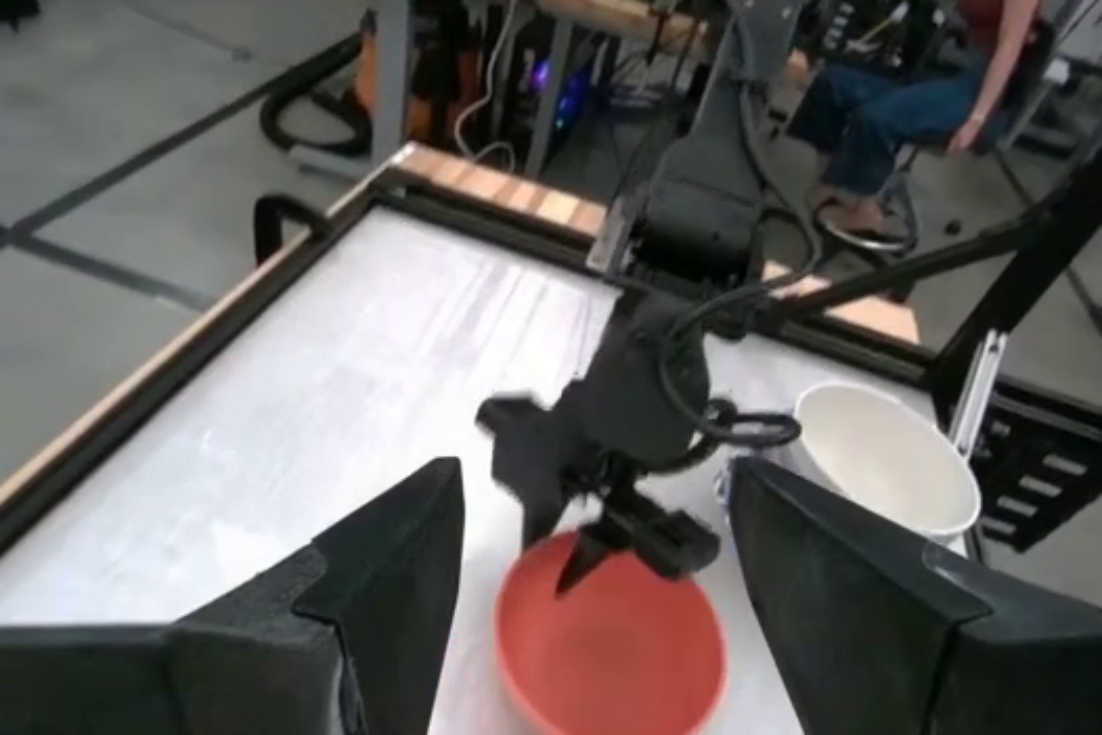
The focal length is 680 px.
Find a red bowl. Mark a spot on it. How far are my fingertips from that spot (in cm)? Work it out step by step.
Where the fingertips would meet: at (597, 491), depth ≈ 11.0 cm
Red bowl: at (614, 669), depth ≈ 47.8 cm
Ahead = object depth - fingertip depth = 47.8 - 11.0 = 36.8 cm
Right of the fingertips ≈ 4.7 cm
Down from the fingertips ≈ 19.1 cm
Distance = sqrt(ahead^2 + right^2 + down^2) = sqrt(36.8^2 + 4.7^2 + 19.1^2) = 41.7 cm
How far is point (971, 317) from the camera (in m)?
0.765
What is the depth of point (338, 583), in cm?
6.6
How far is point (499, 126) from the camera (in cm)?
288.3
